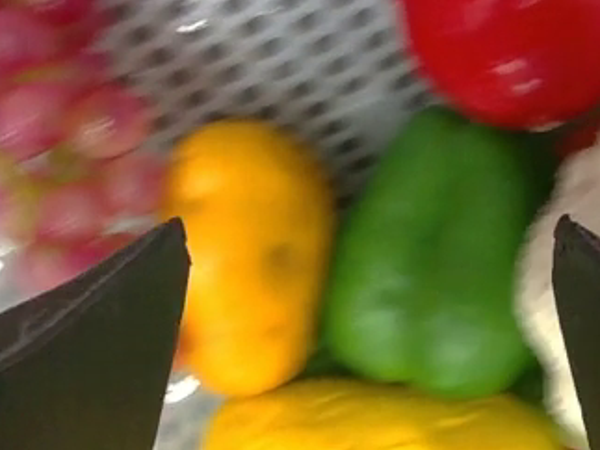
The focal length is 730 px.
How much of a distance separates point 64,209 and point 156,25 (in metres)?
0.075

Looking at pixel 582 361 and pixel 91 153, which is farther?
pixel 91 153

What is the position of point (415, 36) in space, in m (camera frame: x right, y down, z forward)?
(0.033, -0.054, 0.201)

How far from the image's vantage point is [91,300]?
107mm

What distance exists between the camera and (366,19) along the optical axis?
0.241 m

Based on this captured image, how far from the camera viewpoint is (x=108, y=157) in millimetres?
203

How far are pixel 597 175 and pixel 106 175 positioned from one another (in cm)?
13.0

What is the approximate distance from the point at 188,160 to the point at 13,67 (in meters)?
0.053

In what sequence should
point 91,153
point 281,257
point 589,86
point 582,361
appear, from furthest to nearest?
1. point 281,257
2. point 91,153
3. point 589,86
4. point 582,361

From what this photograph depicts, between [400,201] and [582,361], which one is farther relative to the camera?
[400,201]

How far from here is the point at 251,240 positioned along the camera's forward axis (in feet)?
0.721

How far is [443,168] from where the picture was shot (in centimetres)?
21.1

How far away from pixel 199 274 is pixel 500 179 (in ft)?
0.301

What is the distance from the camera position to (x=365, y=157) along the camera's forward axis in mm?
271

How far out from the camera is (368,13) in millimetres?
240

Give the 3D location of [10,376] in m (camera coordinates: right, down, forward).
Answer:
(-0.031, 0.016, 0.085)

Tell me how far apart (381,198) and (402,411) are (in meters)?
0.066

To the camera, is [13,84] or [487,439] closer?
[13,84]

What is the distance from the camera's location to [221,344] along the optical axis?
0.750 feet

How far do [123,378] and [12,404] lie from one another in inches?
1.35

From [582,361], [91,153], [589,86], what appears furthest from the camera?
[91,153]

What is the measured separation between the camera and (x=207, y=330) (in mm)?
225

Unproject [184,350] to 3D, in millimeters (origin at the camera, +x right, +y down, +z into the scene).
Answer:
(-34, 37, 231)
